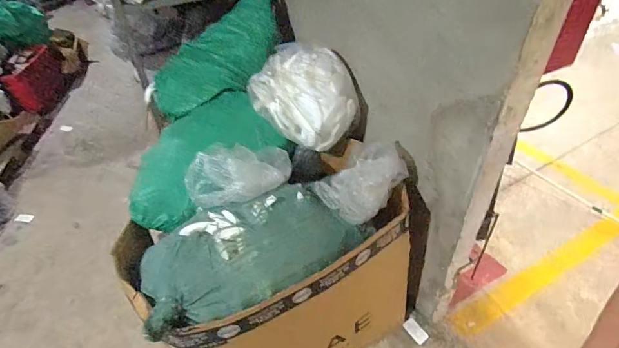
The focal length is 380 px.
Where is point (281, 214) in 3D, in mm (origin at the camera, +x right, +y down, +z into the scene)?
(-81, 117, 1092)

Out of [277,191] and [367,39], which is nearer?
[277,191]

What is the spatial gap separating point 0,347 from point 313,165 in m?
1.543

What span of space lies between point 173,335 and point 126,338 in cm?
92.7

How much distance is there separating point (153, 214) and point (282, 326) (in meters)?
0.672

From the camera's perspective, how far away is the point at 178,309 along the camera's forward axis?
0.908 meters

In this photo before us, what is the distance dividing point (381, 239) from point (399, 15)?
0.737 m

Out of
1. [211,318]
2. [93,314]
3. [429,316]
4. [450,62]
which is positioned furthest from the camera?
[93,314]

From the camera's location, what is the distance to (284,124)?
1.357m

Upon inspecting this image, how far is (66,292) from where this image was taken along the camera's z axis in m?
1.823

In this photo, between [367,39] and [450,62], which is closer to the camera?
[450,62]

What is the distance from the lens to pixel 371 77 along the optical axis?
1388 mm

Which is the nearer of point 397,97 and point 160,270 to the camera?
point 160,270

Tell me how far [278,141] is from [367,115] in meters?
0.344

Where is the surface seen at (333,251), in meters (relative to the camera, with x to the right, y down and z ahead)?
(0.066, 0.218, 1.061)

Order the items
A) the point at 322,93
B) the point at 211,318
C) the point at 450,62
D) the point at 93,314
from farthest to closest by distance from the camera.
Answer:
the point at 93,314 → the point at 322,93 → the point at 450,62 → the point at 211,318

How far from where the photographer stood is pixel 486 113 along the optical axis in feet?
2.985

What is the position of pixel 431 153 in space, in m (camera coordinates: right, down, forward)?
(0.382, -0.066, 1.187)

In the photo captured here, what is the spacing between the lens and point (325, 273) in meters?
1.019

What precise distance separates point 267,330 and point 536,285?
1205 mm

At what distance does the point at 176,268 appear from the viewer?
983 millimetres

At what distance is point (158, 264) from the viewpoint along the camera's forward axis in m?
1.021

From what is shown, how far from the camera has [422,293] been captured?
1.466 meters
